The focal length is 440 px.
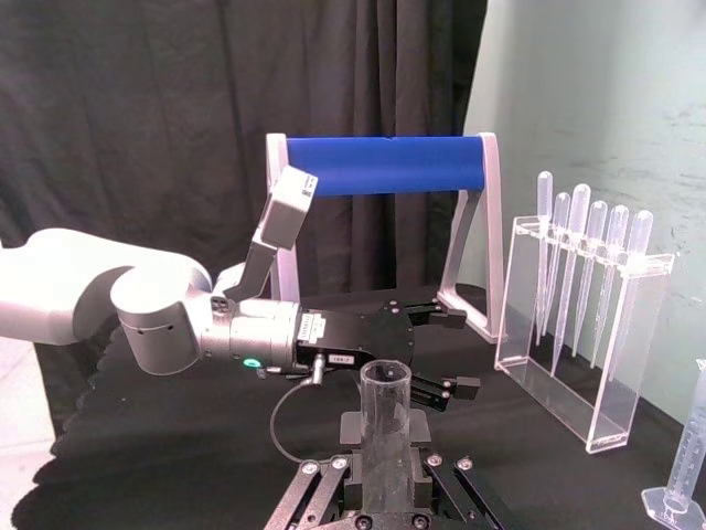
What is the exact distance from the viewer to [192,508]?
0.348m

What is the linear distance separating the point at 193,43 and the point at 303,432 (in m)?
0.988

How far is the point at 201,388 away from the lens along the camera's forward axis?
1.653 ft

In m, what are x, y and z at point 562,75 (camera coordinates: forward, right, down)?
(0.944, 0.449, -0.430)

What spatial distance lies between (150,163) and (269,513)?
99.9 cm

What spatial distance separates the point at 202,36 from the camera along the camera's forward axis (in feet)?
3.388

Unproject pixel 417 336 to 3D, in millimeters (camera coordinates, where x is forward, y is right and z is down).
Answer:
(626, 87, 93)

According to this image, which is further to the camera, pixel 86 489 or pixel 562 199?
pixel 562 199

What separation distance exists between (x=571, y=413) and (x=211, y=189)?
0.994 m

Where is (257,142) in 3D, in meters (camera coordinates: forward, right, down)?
(1.135, -0.260, -0.337)

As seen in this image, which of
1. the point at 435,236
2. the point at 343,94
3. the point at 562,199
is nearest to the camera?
the point at 562,199

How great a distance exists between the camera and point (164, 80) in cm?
104.7

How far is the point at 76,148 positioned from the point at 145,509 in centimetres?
101.4

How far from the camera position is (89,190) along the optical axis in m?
1.098

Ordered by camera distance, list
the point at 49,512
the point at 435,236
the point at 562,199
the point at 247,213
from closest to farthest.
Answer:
the point at 49,512
the point at 562,199
the point at 435,236
the point at 247,213

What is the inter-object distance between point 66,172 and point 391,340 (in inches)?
42.59

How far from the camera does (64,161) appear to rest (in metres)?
1.068

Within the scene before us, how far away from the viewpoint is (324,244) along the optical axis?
1132 mm

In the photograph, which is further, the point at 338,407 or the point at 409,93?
the point at 409,93

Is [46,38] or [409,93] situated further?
[46,38]

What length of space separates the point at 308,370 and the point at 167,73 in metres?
0.966

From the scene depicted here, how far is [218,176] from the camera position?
1.140 meters

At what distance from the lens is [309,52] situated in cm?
107.6
